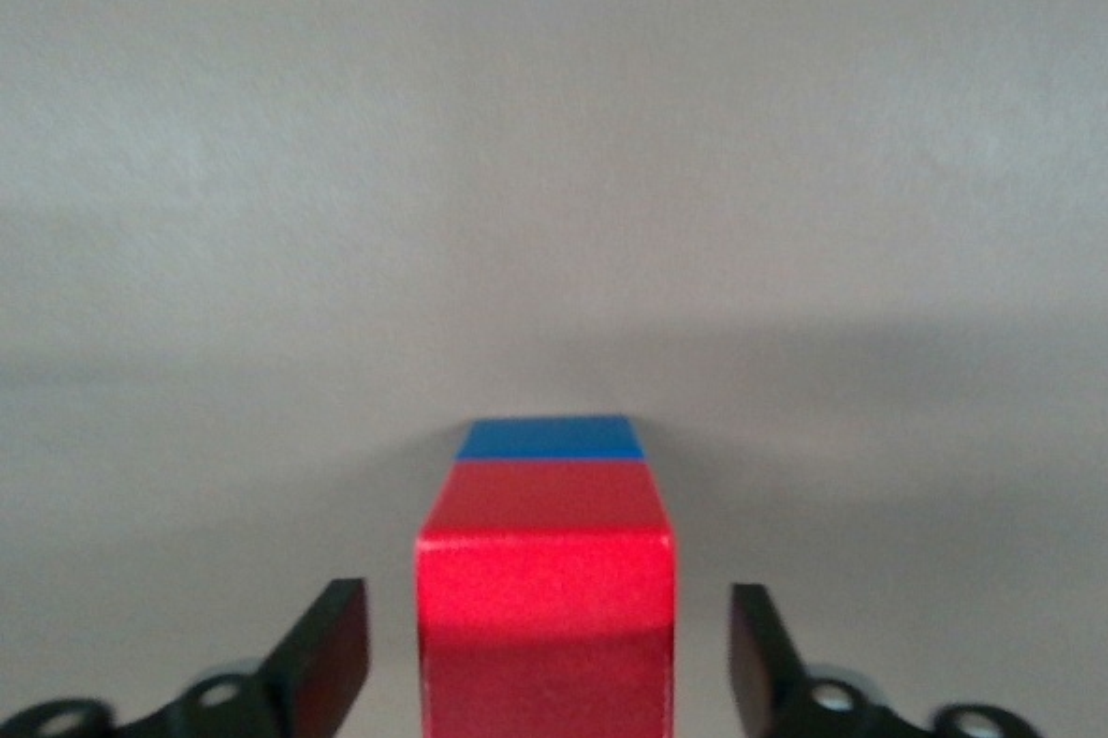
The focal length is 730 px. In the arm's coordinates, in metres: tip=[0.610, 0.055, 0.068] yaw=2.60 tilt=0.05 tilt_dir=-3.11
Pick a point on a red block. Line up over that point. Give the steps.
Red block: at (547, 634)
Where the gripper would land: (556, 611)
Gap right in the image: about -0.001 m
Gap up in the image: about 0.009 m, after correcting for the viewing angle (in raw pixels, the point is below the landing spot)
Image right, in the arm's axes = (cos(yaw), sin(yaw)) = (cos(2.60), sin(2.60)) = (-0.857, 0.516)
Image up, in the arm's axes = (-sin(yaw), cos(yaw)) = (-0.516, -0.857)
Move = gap right * image right + gap up * image up = -0.001 * (-0.857, 0.516) + 0.009 * (-0.516, -0.857) = (-0.004, -0.008) m
Goal = tip + move = (0.610, 0.055) + (-0.004, -0.008) = (0.606, 0.047) m
Length of the move = sqrt((-0.004)^2 + (-0.008)^2) = 0.009 m
Already lined up (within 0.02 m)? 0.009 < 0.02, so yes
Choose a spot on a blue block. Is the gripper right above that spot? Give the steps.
Blue block: at (551, 439)
Where the gripper would land: (556, 611)
Gap right in the image: about -0.001 m
Gap up in the image: about 0.031 m
Image right, in the arm's axes = (cos(yaw), sin(yaw)) = (cos(2.60), sin(2.60)) = (-0.857, 0.516)
Image up, in the arm's axes = (-sin(yaw), cos(yaw)) = (-0.516, -0.857)
Move = gap right * image right + gap up * image up = -0.001 * (-0.857, 0.516) + 0.031 * (-0.516, -0.857) = (-0.015, -0.027) m
Goal = tip + move = (0.610, 0.055) + (-0.015, -0.027) = (0.595, 0.028) m
Length of the move = sqrt((-0.015)^2 + (-0.027)^2) = 0.031 m
Lined up (within 0.02 m)? 0.031 >= 0.02, so no
